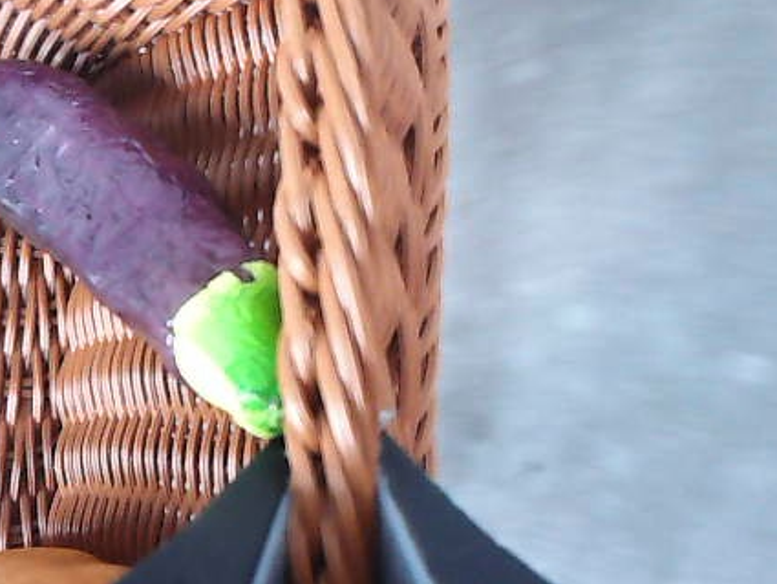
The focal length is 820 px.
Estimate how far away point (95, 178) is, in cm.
20.1
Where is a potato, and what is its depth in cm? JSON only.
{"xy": [0, 577], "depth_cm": 21.7}
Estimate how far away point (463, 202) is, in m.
0.35
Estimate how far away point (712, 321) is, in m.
0.28
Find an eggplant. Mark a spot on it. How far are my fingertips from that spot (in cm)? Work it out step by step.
Where the fingertips would meet: at (341, 449), depth ~ 13.4 cm
Eggplant: at (92, 204), depth ~ 19.9 cm
Ahead = object depth - fingertip depth = 19.9 - 13.4 = 6.5 cm
Right of the fingertips ~ -6.0 cm
Down from the fingertips ~ -4.7 cm
Distance = sqrt(ahead**2 + right**2 + down**2) = sqrt(6.5**2 + (-6.0)**2 + (-4.7)**2) = 10.0 cm
